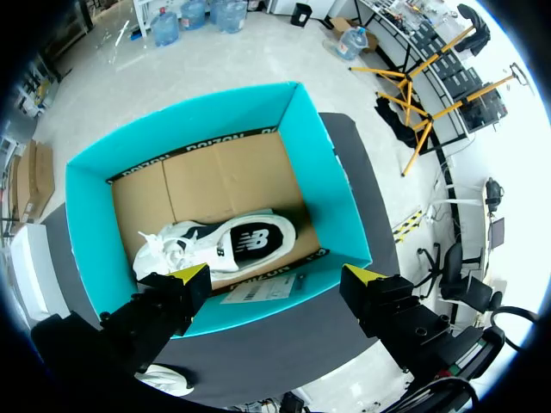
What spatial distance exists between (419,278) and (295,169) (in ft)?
6.818

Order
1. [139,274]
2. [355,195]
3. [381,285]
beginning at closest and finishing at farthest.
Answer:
1. [381,285]
2. [139,274]
3. [355,195]

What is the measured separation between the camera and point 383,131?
151.0 centimetres

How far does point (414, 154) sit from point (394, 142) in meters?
0.268

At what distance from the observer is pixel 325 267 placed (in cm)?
26.9

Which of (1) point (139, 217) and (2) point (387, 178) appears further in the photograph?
(2) point (387, 178)

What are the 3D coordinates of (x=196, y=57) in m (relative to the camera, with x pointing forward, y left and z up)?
(1.132, 0.725, 1.315)

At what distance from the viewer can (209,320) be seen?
187 mm

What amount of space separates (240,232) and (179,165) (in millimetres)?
182

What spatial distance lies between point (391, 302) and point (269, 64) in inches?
70.56

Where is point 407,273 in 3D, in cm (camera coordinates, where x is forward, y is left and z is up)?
(138.9, -131.4, -70.9)

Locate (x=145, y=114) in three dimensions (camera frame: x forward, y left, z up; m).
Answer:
(0.981, 0.979, 0.664)

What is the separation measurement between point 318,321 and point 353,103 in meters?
1.771

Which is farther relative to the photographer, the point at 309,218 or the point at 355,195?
the point at 355,195

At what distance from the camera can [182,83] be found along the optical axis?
108.0 cm

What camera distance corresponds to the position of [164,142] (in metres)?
0.256

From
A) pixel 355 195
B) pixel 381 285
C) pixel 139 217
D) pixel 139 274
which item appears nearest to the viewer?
pixel 381 285

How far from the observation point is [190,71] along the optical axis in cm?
110.6

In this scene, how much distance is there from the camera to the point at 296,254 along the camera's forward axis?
34.8 centimetres

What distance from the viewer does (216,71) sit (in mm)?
1162

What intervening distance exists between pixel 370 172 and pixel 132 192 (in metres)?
0.564

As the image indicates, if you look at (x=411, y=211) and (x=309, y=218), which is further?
(x=411, y=211)

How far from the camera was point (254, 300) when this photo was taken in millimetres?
221
